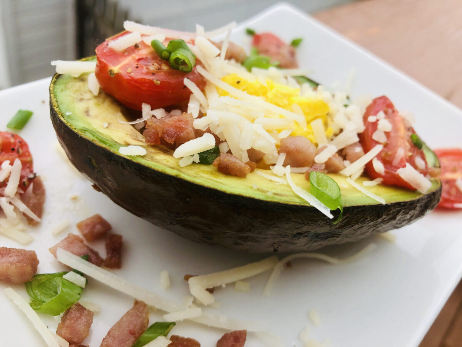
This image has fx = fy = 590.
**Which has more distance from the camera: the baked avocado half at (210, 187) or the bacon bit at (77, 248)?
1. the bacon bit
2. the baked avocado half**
1.

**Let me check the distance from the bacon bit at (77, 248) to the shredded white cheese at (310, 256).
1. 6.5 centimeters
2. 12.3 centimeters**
1.

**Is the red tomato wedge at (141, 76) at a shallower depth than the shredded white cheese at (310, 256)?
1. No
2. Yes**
2.

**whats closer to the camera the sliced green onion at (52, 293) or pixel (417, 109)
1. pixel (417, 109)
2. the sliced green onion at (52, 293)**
2.

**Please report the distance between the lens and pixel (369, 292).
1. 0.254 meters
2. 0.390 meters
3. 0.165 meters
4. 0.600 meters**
3.

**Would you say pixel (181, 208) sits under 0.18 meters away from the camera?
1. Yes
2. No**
1.

